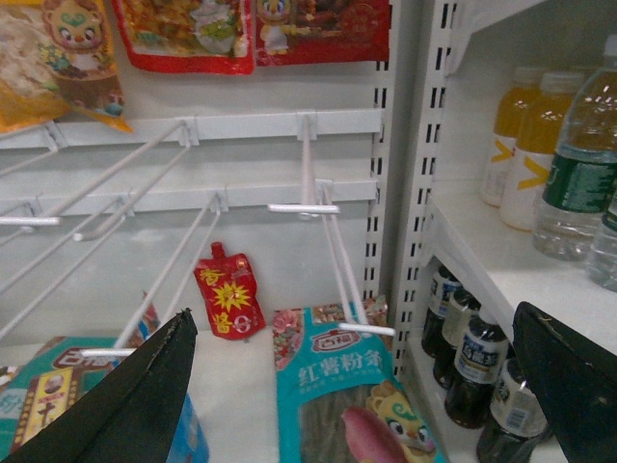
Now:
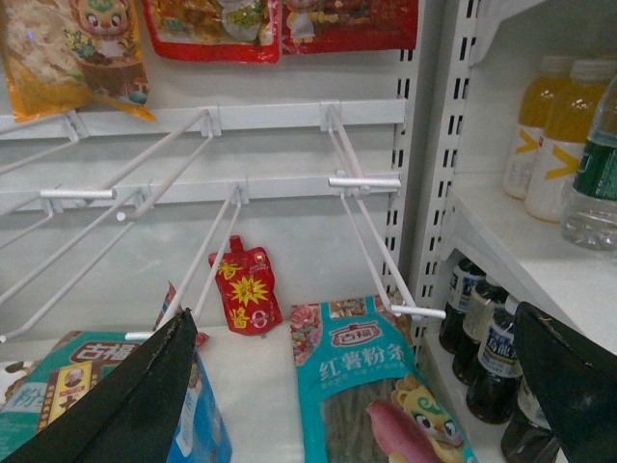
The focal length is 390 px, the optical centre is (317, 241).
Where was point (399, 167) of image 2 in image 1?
[378, 174]
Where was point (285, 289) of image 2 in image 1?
[268, 295]
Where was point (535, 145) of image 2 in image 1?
[509, 154]
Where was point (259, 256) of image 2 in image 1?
[241, 262]
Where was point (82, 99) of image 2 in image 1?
[59, 111]
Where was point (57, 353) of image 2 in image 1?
[40, 358]
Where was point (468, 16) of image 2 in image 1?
[442, 27]
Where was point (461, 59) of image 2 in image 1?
[437, 68]
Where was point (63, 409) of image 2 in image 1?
[40, 416]
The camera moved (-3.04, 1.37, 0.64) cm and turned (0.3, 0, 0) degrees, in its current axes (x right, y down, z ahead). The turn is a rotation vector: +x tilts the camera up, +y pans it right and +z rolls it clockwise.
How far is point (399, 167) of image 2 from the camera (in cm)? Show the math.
Match in image 1: (378, 174)
Lens distortion: small
With the camera's turn undone = (378, 174) rotated by (-0.3, 0, 0) degrees = (378, 176)
Shift in x = 378 - 399 = -21 px
Pixels from centre = 378 - 317 = 61 px
Depth = (focal length × move right - pixels from centre × move ahead) / shift = (390 × (-3.04) - 61 × 0.64) / (-21) = (-1185.6 - 39.04) / (-21) = -1224.64 / (-21) = 58.3 cm
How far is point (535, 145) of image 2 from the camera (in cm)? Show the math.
Match in image 1: (509, 154)
Lens distortion: small
With the camera's turn undone = (509, 154) rotated by (-0.3, 0, 0) degrees = (509, 156)
Shift in x = 509 - 535 = -26 px
Pixels from centre = 509 - 317 = 192 px
Depth = (focal length × move right - pixels from centre × move ahead) / shift = (390 × (-3.04) - 192 × 0.64) / (-26) = (-1185.6 - 122.88) / (-26) = -1308.48 / (-26) = 50.3 cm
